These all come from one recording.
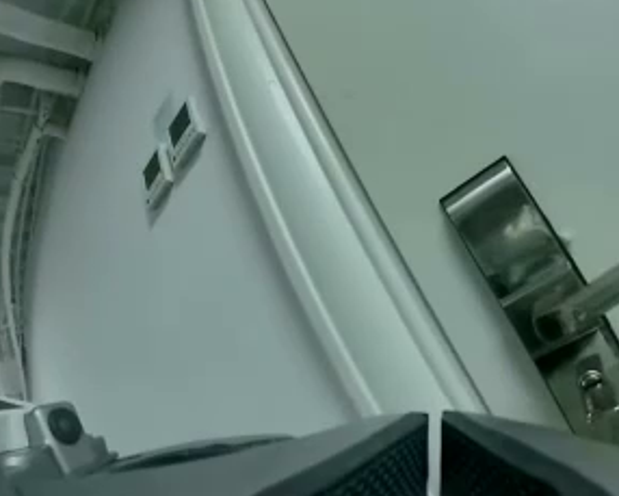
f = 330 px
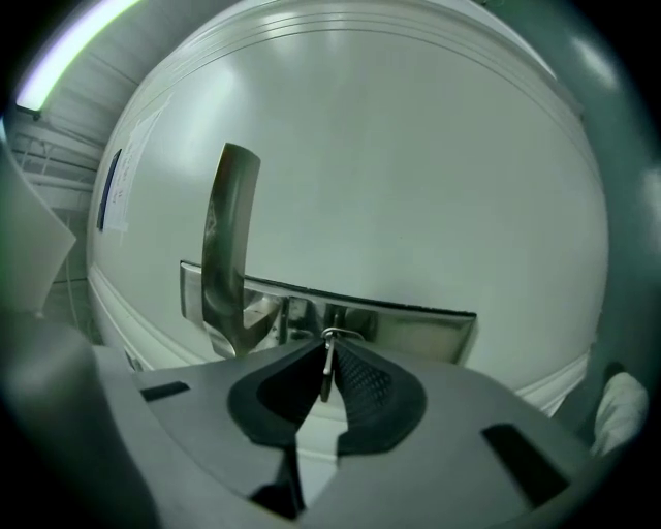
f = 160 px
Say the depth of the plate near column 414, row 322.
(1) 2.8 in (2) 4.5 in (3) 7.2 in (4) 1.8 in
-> 2
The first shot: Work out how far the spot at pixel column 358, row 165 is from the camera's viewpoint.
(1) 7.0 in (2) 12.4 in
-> 2
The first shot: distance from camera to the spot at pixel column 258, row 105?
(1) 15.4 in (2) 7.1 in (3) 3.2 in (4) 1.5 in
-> 1
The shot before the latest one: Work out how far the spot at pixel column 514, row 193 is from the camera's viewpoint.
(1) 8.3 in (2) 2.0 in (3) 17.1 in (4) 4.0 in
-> 1
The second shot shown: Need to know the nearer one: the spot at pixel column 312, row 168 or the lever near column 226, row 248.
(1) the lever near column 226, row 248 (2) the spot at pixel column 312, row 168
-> 1
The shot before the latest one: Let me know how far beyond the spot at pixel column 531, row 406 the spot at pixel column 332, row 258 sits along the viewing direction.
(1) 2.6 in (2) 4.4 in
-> 2
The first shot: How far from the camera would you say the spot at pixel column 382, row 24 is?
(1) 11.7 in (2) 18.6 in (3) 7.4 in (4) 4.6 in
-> 1
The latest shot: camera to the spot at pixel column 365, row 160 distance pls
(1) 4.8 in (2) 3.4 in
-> 1
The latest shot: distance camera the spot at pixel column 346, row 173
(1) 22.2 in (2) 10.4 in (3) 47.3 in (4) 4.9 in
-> 4
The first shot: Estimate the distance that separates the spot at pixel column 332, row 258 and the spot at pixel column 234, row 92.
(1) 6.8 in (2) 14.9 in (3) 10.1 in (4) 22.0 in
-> 3
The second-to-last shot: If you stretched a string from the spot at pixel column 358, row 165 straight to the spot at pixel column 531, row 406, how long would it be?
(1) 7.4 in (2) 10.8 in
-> 2
